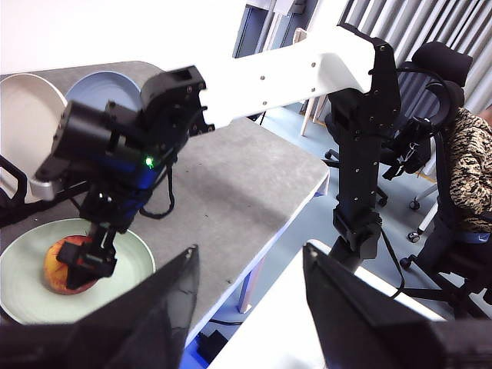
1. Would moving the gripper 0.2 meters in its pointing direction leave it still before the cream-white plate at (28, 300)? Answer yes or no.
Yes.
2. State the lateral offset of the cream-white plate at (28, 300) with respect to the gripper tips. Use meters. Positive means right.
-0.288
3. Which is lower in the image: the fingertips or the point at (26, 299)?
The point at (26, 299).
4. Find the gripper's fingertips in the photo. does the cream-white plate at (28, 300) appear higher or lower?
Lower.
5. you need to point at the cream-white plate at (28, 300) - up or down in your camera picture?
down
